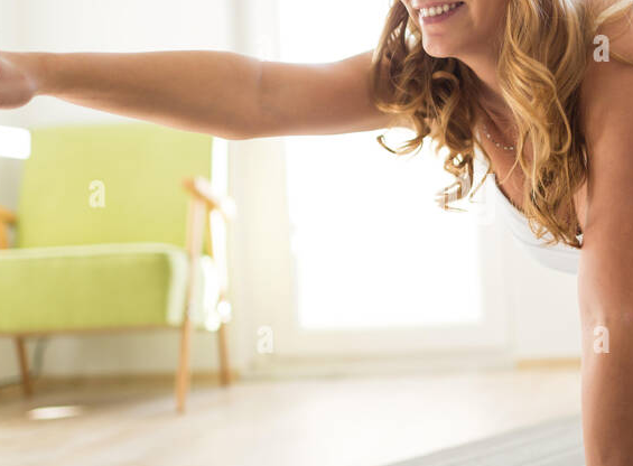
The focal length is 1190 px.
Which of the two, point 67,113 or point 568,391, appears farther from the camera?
point 67,113

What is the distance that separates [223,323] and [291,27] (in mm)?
1016

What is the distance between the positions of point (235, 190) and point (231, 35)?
1.69 feet

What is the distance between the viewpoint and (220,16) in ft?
13.1

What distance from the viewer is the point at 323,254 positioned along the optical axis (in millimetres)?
3968

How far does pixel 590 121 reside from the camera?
3.95 feet

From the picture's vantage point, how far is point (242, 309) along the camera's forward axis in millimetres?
4041

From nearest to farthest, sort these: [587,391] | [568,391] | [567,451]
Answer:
[587,391] < [567,451] < [568,391]

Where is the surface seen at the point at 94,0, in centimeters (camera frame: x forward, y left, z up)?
(417, 75, 79)

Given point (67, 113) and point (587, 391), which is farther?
point (67, 113)

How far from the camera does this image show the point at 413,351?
3891mm

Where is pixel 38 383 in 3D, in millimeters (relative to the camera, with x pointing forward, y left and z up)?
(4092, 921, -504)

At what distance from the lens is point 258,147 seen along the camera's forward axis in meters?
4.03

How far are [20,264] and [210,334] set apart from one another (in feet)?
2.98

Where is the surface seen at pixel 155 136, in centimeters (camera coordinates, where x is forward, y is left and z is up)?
(380, 50, 30)

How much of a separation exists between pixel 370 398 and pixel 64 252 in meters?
0.92

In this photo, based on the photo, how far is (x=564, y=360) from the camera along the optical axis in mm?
3710

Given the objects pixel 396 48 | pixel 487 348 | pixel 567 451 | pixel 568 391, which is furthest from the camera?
pixel 487 348

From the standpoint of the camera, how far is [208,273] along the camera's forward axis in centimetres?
351

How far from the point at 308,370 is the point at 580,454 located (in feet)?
6.22

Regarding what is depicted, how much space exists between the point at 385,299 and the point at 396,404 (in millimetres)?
779

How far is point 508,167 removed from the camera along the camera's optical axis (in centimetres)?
139

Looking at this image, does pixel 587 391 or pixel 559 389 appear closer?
pixel 587 391
